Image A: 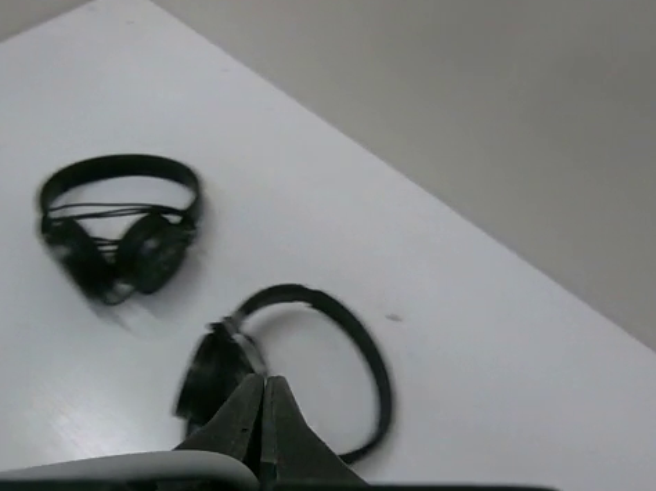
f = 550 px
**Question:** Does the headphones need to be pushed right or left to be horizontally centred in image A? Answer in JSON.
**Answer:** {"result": "right"}

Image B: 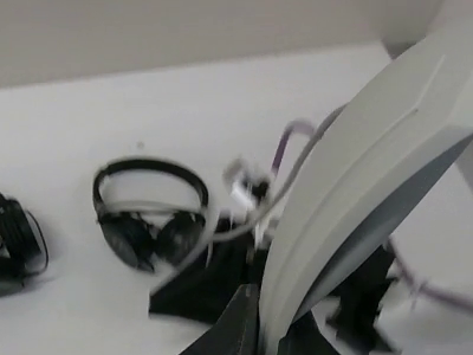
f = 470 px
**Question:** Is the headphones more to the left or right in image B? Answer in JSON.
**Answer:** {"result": "left"}

